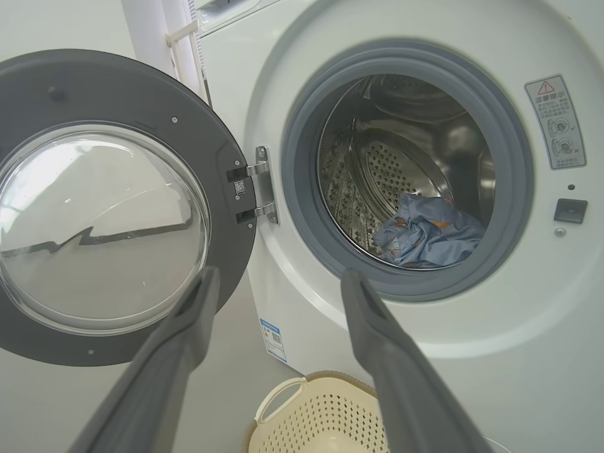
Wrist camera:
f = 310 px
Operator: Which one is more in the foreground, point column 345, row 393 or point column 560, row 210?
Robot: Point column 560, row 210
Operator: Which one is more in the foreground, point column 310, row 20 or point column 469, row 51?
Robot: Point column 469, row 51
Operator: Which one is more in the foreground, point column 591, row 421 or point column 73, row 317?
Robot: Point column 591, row 421
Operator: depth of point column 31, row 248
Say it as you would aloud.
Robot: Thirty-six centimetres
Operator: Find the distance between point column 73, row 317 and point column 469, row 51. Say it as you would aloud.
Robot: Fifty-eight centimetres
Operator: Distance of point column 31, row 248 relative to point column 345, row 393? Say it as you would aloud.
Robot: Fifty-three centimetres
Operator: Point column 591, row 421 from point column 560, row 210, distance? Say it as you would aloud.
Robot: Twenty-four centimetres
